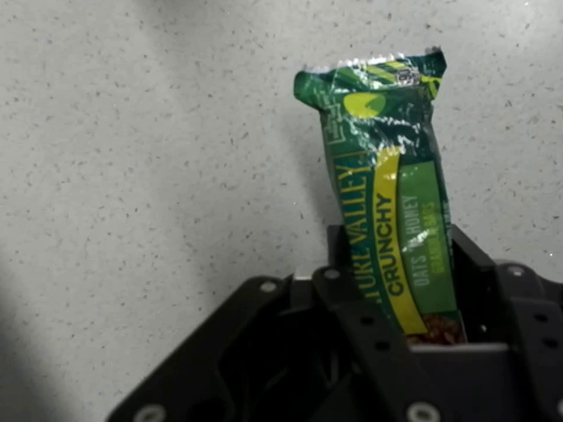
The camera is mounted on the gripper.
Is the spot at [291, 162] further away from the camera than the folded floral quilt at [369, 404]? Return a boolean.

Not in the image

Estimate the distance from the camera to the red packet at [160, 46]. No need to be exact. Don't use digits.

Can't see any red packet

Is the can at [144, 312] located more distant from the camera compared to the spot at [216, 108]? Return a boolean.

No can in this image

